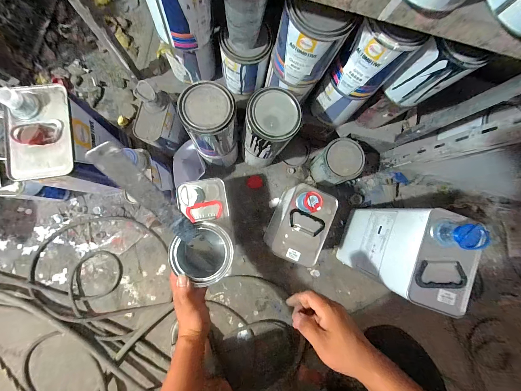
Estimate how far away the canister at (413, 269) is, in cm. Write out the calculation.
Opposite edges: (346, 229), (476, 276)
Real span ≈ 30.2 cm
Span in pixels = sqrt((476 - 346)^2 + (276 - 229)^2) = 138 px
Focal length ≈ 230 px
Distance = focal length * real span / span in pixels = 230 * 30.2 / 138 = 50.3 cm
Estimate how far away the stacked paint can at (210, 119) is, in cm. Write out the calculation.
Opposite edges: (208, 81), (208, 156)
Real span ≈ 16.0 cm
Span in pixels = 156 - 81 = 75 px
Distance = focal length * real span / span in pixels = 230 * 16.0 / 75 = 49.1 cm
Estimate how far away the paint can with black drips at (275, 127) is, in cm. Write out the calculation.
Opposite edges: (267, 87), (267, 166)
Real span ≈ 16.6 cm
Span in pixels = 166 - 87 = 79 px
Distance = focal length * real span / span in pixels = 230 * 16.6 / 79 = 48.3 cm
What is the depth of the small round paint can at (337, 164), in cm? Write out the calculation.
Opposite edges: (310, 162), (365, 162)
Real span ≈ 14.9 cm
Span in pixels = 365 - 310 = 55 px
Distance = focal length * real span / span in pixels = 230 * 14.9 / 55 = 62.3 cm
